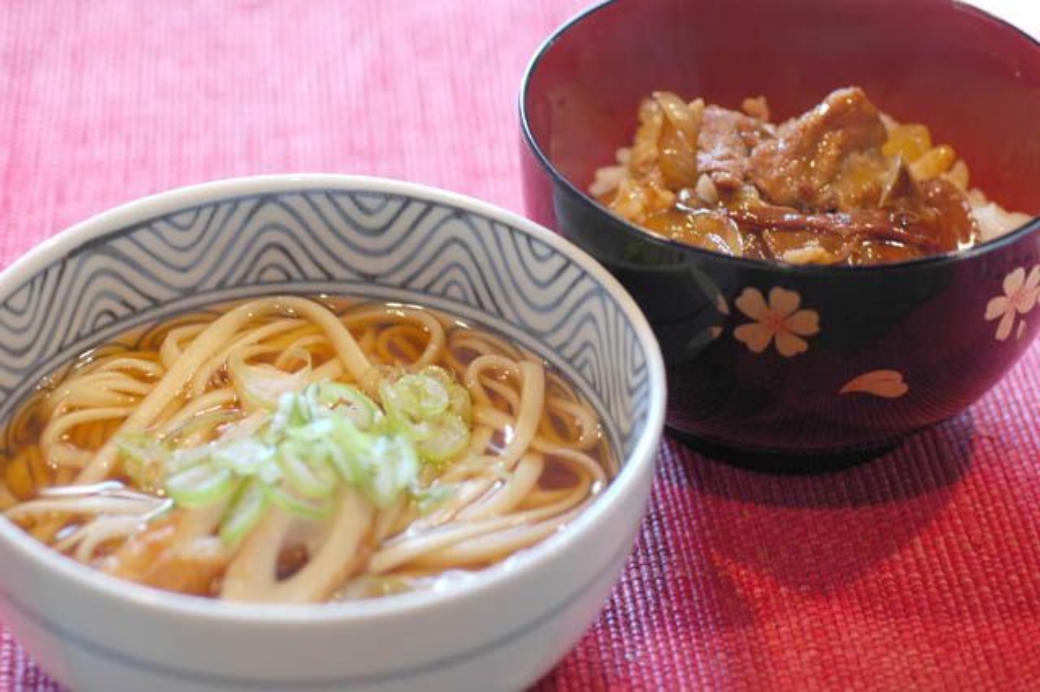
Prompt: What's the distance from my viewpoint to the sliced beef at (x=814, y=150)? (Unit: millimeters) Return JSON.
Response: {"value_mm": 427}

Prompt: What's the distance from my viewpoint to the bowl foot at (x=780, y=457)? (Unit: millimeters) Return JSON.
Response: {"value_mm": 401}

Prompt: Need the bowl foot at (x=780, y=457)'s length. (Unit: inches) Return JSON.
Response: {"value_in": 2.1}

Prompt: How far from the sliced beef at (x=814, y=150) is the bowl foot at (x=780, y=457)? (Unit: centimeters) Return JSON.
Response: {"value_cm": 8.0}

